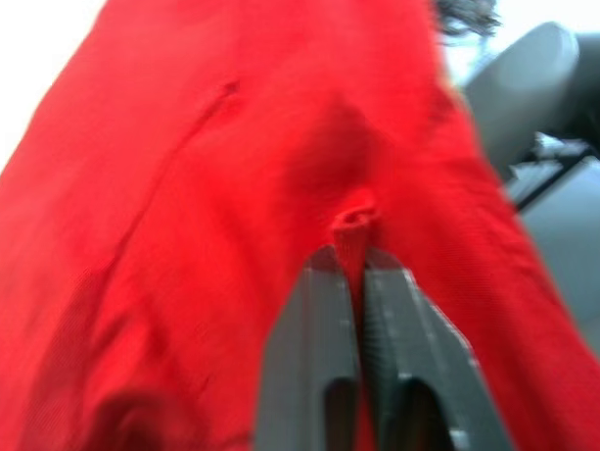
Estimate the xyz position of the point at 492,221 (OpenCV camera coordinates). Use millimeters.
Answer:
(47, -1, 94)

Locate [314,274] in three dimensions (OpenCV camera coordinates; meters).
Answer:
(0.003, 0.010, 0.078)

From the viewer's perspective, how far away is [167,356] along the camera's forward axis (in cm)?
9.6

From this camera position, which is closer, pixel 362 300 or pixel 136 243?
pixel 362 300

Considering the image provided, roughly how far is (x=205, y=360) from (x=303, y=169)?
0.05 m

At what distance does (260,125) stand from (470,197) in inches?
2.30

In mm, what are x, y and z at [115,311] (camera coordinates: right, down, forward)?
(-49, 23, 101)

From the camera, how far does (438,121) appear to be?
0.335 feet

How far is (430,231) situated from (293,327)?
0.04 meters

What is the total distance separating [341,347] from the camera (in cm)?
6.3

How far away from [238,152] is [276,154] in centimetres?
1.1

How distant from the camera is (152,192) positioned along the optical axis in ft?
0.36

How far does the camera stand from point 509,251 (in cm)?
9.0

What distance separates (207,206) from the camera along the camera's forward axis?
10.4cm

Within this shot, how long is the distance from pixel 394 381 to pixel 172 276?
65 mm

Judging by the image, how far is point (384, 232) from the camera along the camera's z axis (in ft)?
0.32

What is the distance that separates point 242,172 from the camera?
103mm

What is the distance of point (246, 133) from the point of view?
107 millimetres

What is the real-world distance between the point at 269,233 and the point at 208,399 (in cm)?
4.2
